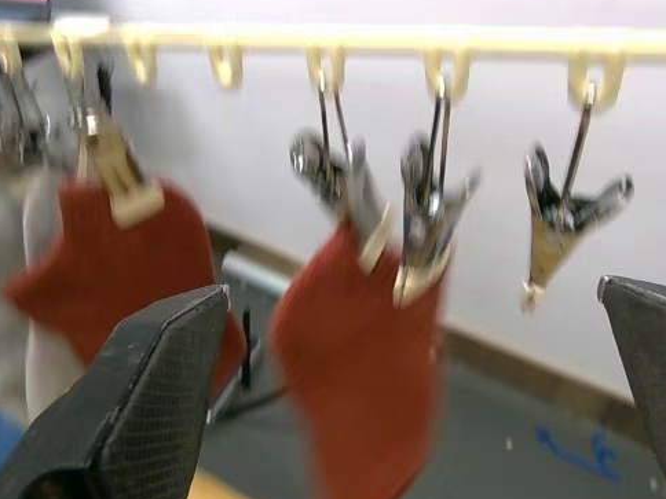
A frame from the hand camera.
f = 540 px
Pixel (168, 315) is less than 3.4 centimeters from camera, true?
No.
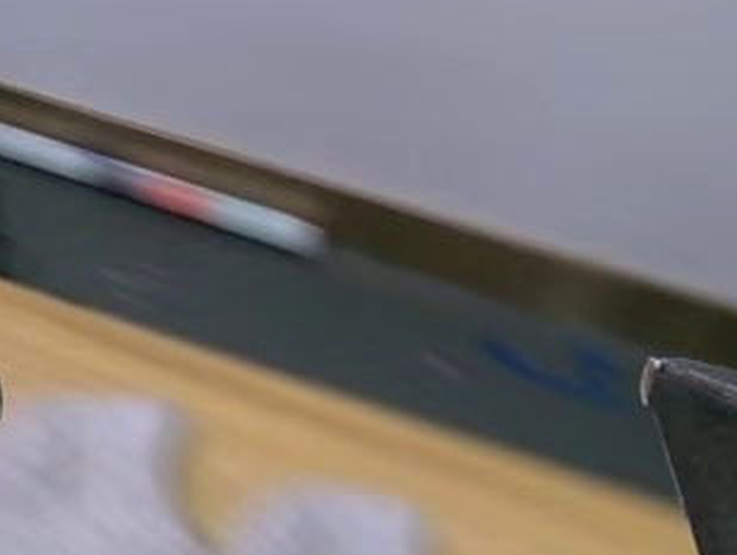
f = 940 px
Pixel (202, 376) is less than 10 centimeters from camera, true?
No.
